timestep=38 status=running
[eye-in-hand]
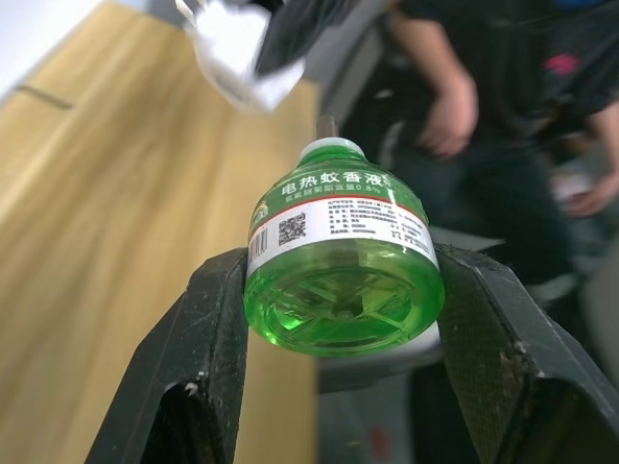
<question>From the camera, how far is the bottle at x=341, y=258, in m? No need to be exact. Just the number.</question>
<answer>0.08</answer>
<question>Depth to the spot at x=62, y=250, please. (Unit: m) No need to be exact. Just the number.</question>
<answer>0.29</answer>
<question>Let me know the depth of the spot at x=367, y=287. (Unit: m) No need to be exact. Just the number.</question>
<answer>0.08</answer>
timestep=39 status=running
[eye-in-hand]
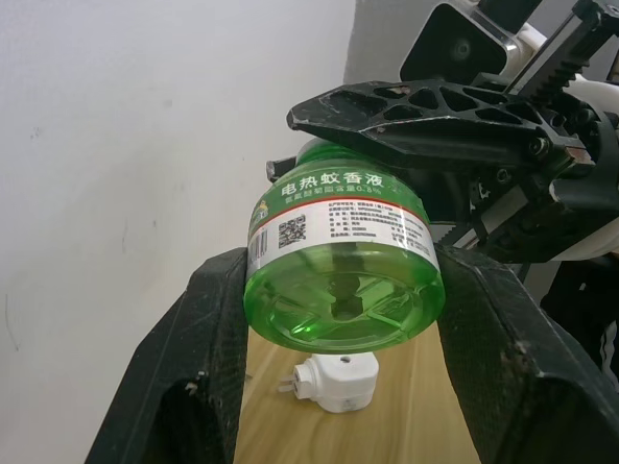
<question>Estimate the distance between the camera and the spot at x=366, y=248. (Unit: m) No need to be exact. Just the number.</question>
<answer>0.07</answer>
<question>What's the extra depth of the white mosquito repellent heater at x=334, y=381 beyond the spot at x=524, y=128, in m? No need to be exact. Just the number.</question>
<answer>0.25</answer>
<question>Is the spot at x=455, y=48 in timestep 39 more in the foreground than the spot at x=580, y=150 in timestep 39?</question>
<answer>No</answer>
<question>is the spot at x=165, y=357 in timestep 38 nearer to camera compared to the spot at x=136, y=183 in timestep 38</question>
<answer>Yes</answer>
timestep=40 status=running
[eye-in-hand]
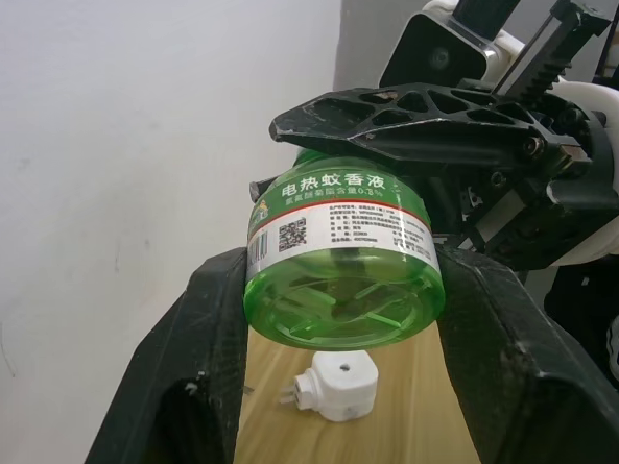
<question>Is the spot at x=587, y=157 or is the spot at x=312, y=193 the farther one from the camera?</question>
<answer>spot at x=587, y=157</answer>
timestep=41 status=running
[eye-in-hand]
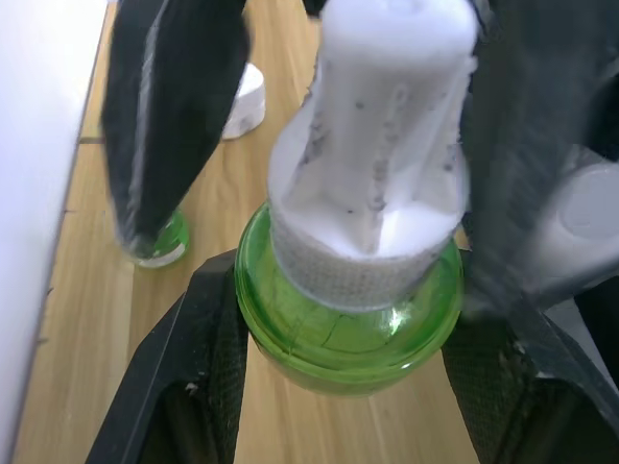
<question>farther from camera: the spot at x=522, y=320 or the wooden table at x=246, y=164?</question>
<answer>wooden table at x=246, y=164</answer>
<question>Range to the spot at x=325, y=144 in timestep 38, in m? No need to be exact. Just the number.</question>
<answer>0.11</answer>
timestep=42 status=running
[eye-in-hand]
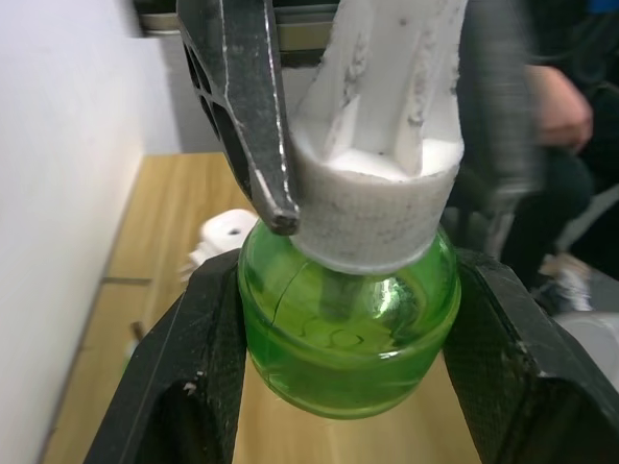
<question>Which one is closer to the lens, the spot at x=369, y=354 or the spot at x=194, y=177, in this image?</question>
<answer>spot at x=369, y=354</answer>
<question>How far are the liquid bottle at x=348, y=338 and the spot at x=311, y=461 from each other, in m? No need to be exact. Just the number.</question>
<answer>0.26</answer>
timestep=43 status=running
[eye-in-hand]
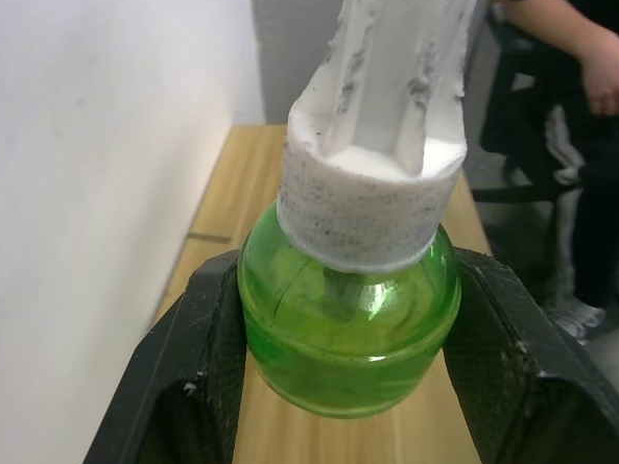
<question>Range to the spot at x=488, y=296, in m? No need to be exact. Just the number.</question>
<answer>0.07</answer>
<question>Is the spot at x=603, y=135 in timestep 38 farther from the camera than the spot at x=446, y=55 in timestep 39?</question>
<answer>Yes</answer>
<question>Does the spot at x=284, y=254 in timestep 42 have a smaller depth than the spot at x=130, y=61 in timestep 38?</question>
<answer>Yes</answer>
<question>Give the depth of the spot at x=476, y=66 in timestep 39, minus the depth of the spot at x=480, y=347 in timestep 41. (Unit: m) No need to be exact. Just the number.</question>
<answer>0.08</answer>
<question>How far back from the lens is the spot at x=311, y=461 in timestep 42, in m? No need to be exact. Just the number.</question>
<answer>0.28</answer>
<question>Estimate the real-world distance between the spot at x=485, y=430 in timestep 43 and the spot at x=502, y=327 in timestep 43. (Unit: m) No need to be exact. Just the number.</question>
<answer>0.02</answer>
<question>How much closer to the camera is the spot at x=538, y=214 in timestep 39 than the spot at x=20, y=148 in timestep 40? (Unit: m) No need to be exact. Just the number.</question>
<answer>0.07</answer>
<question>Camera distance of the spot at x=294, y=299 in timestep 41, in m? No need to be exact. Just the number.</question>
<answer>0.07</answer>
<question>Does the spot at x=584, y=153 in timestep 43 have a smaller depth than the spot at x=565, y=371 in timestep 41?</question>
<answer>No</answer>
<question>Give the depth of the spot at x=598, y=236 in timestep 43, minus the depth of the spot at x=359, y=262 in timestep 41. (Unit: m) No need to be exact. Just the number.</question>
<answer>0.79</answer>
